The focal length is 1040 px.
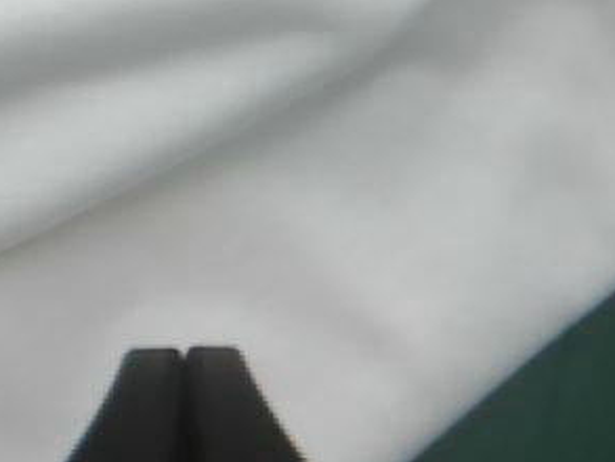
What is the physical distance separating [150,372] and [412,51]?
0.14 metres

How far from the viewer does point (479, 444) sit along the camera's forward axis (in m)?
0.23

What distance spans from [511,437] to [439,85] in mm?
77

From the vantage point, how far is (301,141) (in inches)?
8.92

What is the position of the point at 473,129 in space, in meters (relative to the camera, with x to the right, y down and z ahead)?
(0.036, -0.023, 0.234)

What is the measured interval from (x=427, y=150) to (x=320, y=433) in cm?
6.5

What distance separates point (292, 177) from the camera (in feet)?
0.74

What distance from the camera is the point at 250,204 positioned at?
0.22 meters

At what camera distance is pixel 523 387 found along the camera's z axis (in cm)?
23.3

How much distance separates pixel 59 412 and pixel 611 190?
128 mm

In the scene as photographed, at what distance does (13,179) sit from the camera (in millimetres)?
205

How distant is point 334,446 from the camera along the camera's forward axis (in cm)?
22.3

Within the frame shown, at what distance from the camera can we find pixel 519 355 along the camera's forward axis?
232mm

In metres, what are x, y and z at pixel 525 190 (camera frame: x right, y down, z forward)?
(0.047, -0.009, 0.235)

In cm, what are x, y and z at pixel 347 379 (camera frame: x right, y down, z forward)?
(0.8, 3.1, 22.4)

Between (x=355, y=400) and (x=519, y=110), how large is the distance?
7.3 centimetres

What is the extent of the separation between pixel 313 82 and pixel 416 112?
25 mm

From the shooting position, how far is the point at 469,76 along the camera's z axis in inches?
9.27
